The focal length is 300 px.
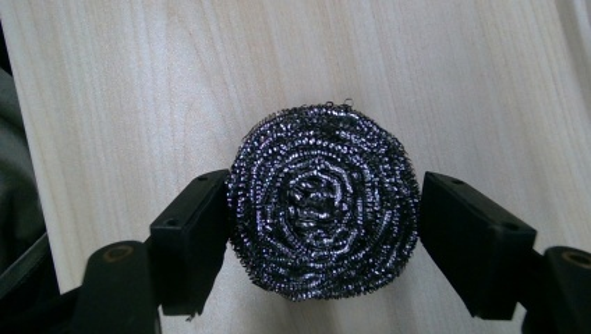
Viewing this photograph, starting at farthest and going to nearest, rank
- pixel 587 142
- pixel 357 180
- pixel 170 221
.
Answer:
pixel 587 142
pixel 357 180
pixel 170 221

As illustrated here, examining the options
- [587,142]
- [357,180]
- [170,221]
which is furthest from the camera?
[587,142]

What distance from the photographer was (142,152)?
122 mm

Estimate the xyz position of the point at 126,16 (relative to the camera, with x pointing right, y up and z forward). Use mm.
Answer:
(-69, 62, 123)

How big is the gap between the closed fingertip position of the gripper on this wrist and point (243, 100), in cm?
4.5

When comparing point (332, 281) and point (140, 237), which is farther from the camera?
point (140, 237)

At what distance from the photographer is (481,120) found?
120 millimetres

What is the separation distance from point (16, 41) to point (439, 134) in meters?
0.176

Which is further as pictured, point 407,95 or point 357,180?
point 407,95

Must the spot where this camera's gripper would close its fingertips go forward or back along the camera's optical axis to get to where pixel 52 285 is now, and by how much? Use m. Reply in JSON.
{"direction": "forward", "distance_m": 0.093}

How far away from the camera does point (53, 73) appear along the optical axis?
12.3cm

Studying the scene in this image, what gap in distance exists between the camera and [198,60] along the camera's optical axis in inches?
4.80

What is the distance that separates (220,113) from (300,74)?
0.116 feet

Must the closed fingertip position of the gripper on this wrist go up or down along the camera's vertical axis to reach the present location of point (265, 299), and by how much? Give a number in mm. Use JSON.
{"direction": "down", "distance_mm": 47}

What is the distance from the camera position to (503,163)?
0.119 meters

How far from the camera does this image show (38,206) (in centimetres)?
21.7

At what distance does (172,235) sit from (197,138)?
0.219 ft

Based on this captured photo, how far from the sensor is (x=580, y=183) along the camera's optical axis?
119 millimetres

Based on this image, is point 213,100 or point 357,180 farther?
point 213,100

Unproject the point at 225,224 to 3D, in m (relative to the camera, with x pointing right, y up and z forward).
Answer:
(-0.019, -0.016, 0.082)

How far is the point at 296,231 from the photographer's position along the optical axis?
3.33 inches

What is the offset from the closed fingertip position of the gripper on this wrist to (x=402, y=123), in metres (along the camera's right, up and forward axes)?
(0.034, 0.024, 0.008)

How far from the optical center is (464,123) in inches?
4.72

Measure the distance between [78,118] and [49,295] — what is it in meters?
0.158

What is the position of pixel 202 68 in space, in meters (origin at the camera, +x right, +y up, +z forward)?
(-0.037, 0.040, 0.122)

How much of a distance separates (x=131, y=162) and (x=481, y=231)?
12.2 cm

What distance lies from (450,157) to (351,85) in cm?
4.9
